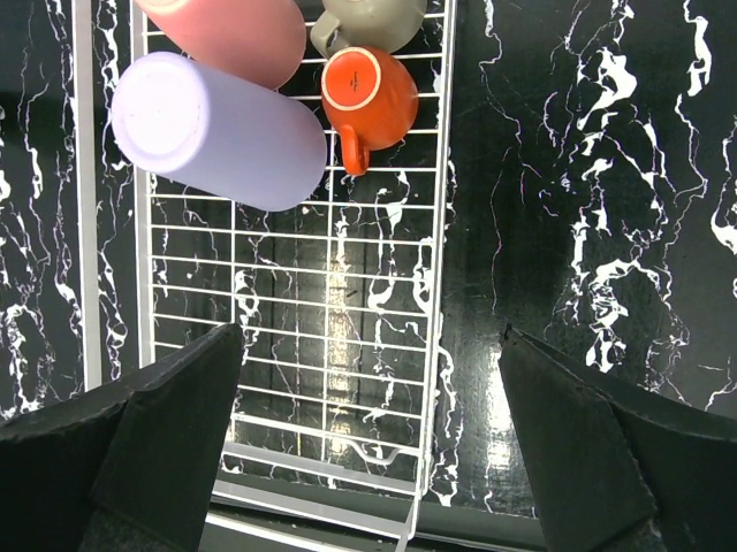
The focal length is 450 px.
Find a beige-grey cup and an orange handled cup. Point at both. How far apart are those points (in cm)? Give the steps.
Beige-grey cup: at (385, 25), depth ≈ 28.4 cm
Orange handled cup: at (370, 91), depth ≈ 27.2 cm
Offset in the image plane ≈ 4.8 cm
Depth offset = 28.4 − 27.2 = 1.2 cm
Distance = √(offset in the image plane² + depth offset²) = √(4.8² + 1.2²) = 4.9 cm
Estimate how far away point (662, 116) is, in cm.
31.8
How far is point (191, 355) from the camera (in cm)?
11.7
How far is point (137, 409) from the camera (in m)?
0.09
